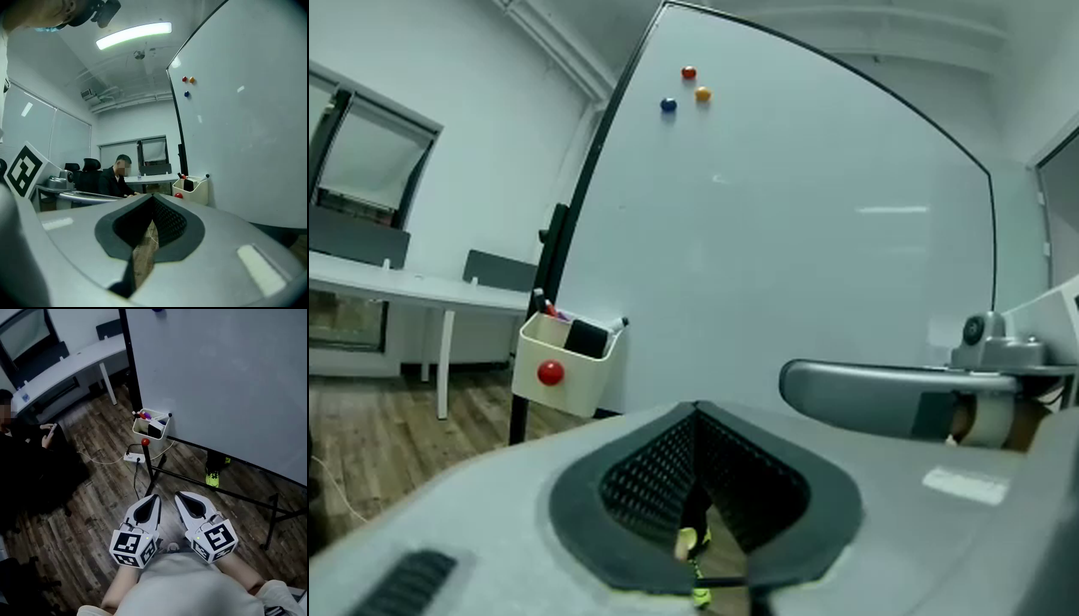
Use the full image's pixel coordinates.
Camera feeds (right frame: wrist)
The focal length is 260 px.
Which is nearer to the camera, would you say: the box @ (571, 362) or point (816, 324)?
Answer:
box @ (571, 362)
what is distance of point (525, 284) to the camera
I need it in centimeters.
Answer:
192.4
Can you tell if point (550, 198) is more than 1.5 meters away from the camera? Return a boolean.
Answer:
true
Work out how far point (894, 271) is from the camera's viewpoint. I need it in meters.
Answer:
0.465
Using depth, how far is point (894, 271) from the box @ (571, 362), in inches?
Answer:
24.1
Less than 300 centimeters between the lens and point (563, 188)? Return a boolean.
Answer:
true
